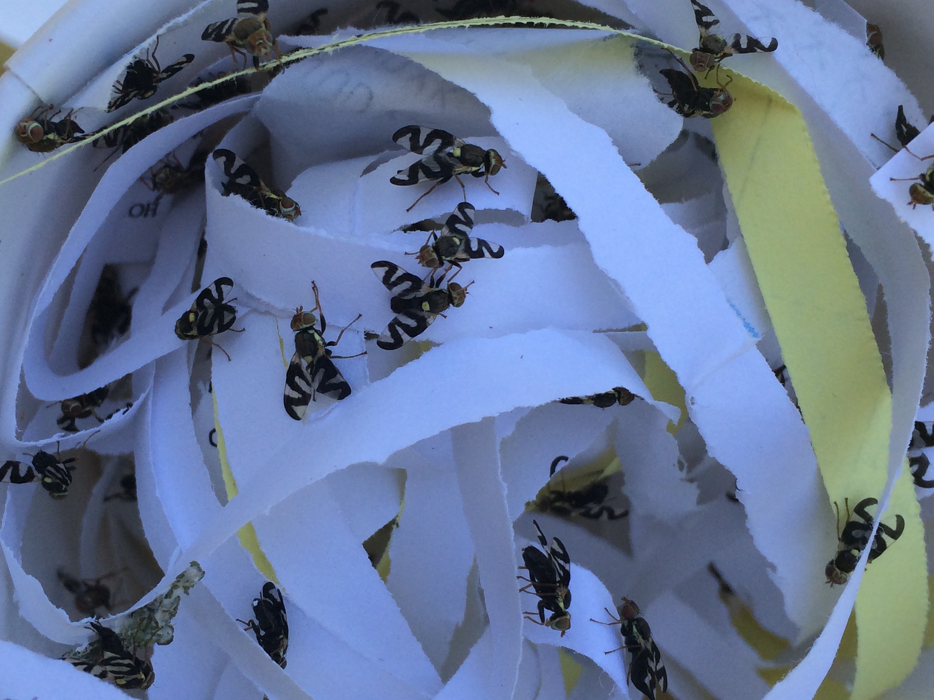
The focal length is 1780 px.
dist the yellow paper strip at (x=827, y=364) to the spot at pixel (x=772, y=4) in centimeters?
2.8 centimeters
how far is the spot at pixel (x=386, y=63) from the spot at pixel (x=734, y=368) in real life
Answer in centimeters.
3.6 centimeters
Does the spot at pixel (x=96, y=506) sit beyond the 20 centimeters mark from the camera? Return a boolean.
False
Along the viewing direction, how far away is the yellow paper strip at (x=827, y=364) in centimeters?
13.9 centimeters
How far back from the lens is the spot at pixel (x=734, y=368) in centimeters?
13.6 centimeters
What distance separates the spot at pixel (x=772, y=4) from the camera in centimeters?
13.3 centimeters
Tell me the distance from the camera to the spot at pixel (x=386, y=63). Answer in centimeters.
13.9 centimeters
